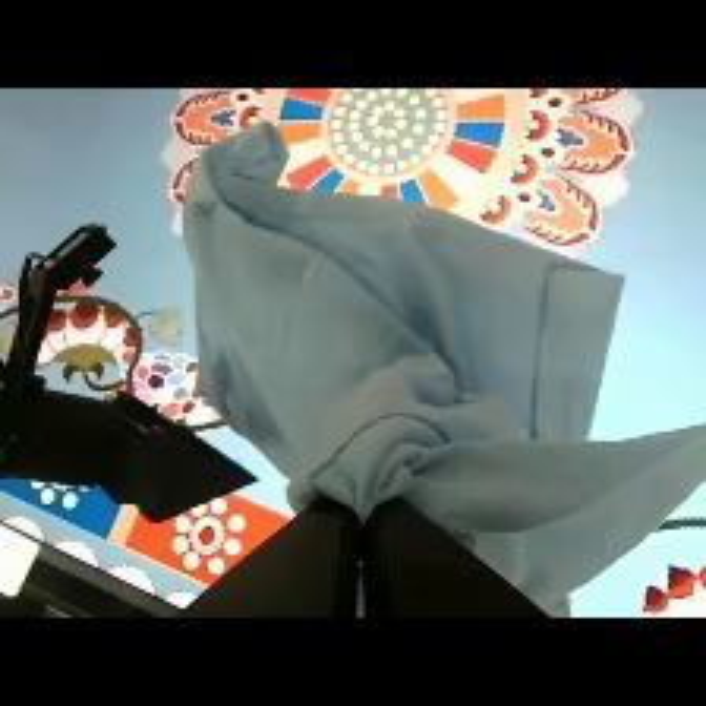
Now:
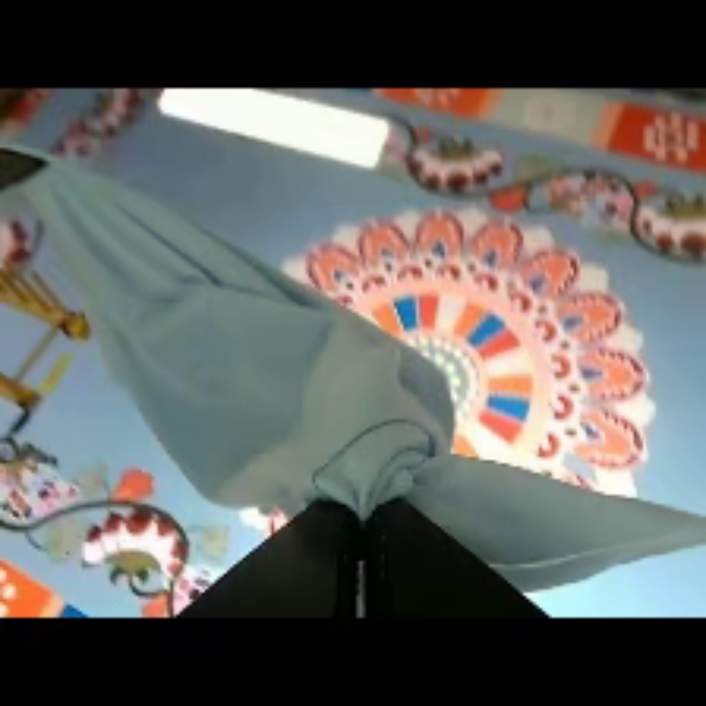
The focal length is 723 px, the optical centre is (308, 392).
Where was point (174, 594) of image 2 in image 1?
[134, 383]
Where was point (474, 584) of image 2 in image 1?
on the gripper
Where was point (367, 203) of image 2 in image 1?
out of view
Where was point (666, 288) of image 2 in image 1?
out of view
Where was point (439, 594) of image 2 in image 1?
on the gripper
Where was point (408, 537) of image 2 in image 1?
on the gripper
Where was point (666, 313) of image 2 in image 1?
out of view
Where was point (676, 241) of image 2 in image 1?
out of view
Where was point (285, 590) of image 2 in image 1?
on the gripper
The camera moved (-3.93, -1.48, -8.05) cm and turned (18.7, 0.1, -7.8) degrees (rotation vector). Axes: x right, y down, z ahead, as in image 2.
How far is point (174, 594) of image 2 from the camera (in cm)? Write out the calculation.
In image 1: (134, 383)
Lens distortion: small
Without the rotation = (134, 383) rotated by (-18.7, -0.1, 7.8) degrees = (111, 600)
Parallax in x = 111 - 174 = -63 px
Pixels from centre = 111 - 308 = -197 px
Depth = (focal length × move right - pixels from centre × move ahead) / parallax = (723 × (-3.93) - (-197) × (-8.05)) / (-63) = (-2841.39 - 1585.85) / (-63) = -4427.24 / (-63) = 70.3 cm
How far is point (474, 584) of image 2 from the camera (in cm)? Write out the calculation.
In image 1: it moves with the camera, so can't triangulate
Depth by eye ≈ 10.9 cm
